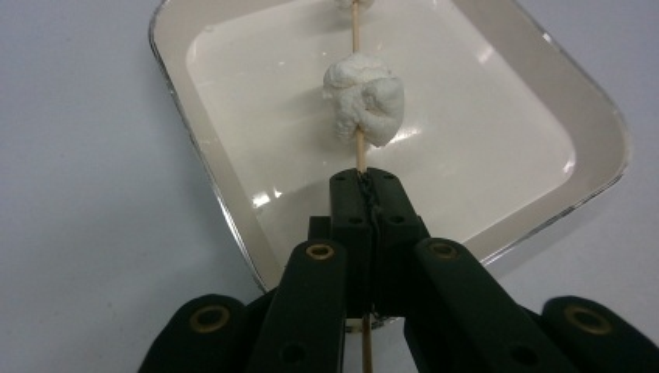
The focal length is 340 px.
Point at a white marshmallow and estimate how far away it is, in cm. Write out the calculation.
Pixel: (364, 90)
Edges: (363, 55), (363, 134)
Span in the image = 134 - 55 = 79 px
Real span ≈ 2.4 cm
Depth = focal length · real span / span in the image = 340 · 2.4 / 79 = 10.3 cm
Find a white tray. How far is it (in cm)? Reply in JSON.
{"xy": [507, 151], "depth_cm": 14.0}
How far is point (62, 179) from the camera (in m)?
0.123
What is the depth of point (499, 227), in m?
0.127
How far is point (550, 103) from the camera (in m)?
0.147
